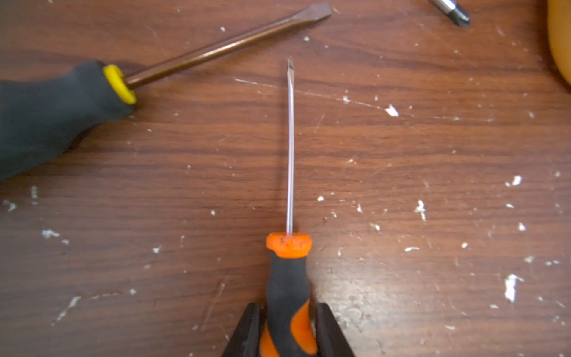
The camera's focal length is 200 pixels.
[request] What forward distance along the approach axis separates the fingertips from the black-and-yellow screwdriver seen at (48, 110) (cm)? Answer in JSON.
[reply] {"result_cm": 1.2}
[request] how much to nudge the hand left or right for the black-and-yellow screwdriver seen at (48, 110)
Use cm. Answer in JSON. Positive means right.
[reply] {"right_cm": -8.3}
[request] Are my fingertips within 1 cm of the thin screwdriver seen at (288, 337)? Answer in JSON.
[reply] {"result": false}
